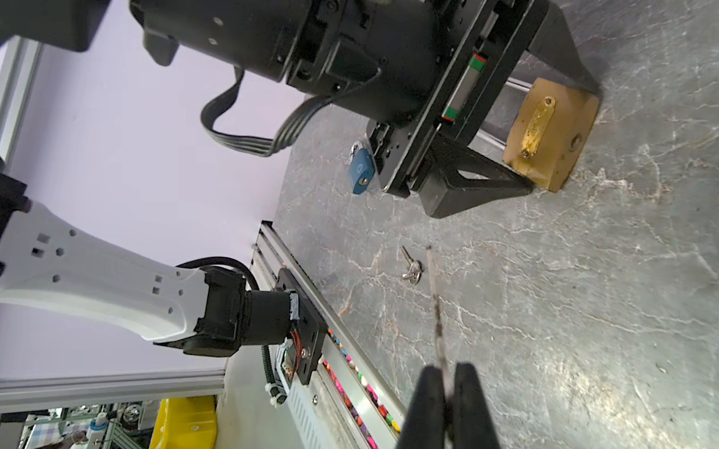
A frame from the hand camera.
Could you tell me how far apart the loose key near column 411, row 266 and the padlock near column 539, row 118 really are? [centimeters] 17.2
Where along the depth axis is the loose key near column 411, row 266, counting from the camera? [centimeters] 34.6
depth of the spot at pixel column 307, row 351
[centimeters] 50.6
